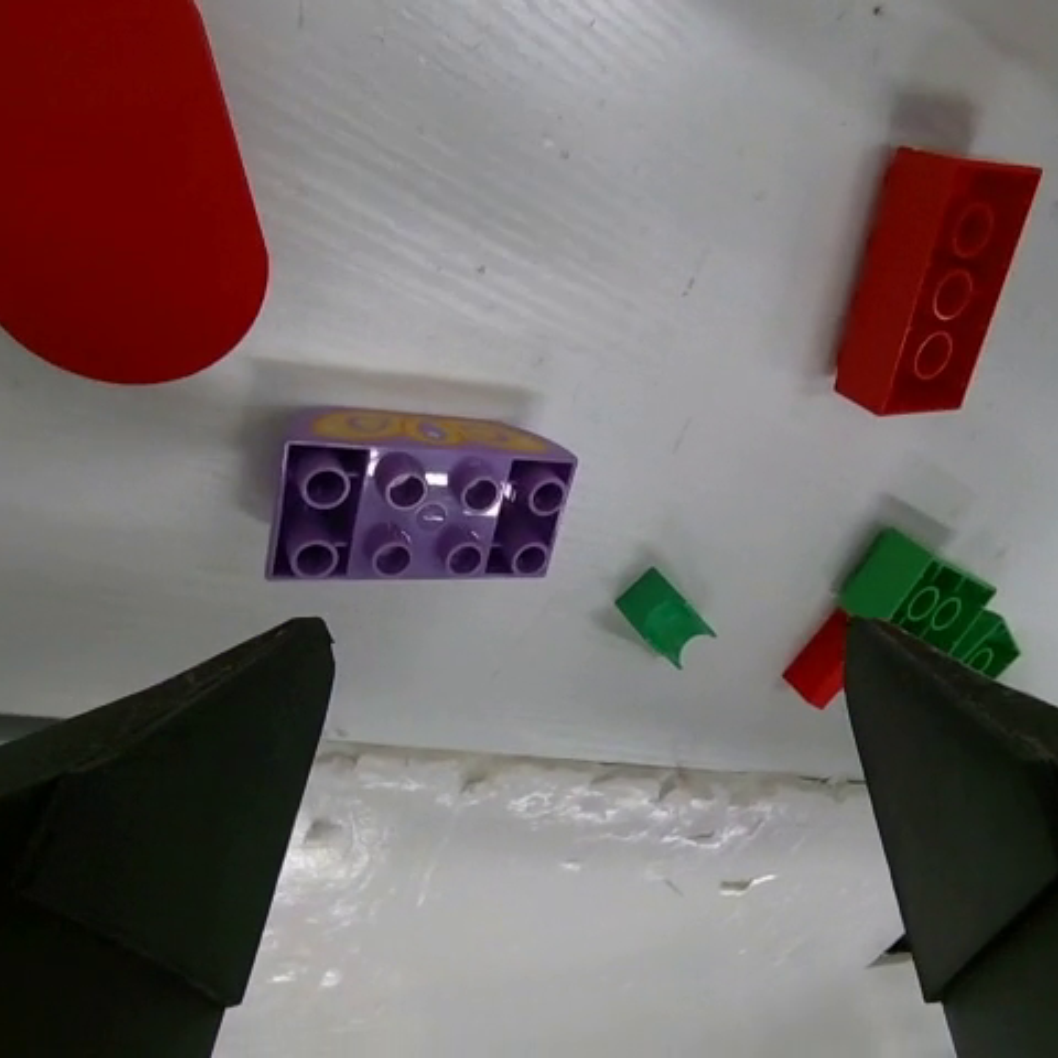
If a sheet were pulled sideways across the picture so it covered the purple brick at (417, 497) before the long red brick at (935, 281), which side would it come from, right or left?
left
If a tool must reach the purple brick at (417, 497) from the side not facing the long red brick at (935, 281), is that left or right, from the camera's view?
left
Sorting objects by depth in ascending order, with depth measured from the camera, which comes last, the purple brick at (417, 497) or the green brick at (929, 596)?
the green brick
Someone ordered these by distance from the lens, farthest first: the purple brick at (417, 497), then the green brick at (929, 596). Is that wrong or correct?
wrong
